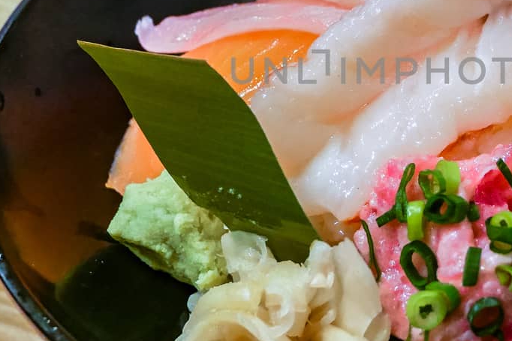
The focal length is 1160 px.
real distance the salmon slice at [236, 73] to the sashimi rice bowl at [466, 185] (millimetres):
72
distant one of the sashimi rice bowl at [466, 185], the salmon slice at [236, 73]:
salmon slice
